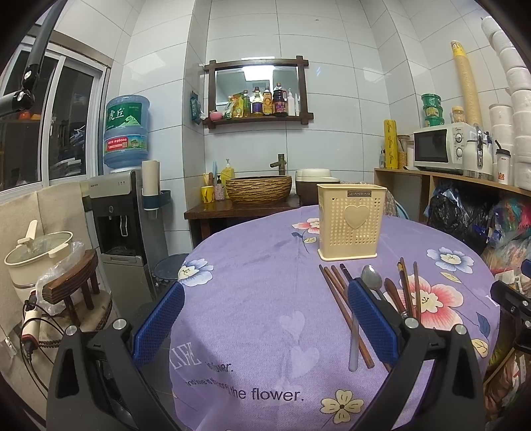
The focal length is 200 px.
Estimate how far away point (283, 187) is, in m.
1.06
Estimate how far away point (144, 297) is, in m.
0.88
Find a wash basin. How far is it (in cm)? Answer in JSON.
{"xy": [253, 190], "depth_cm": 101.4}
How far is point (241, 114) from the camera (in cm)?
121.7
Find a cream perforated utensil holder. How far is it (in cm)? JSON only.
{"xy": [351, 210], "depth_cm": 37.4}
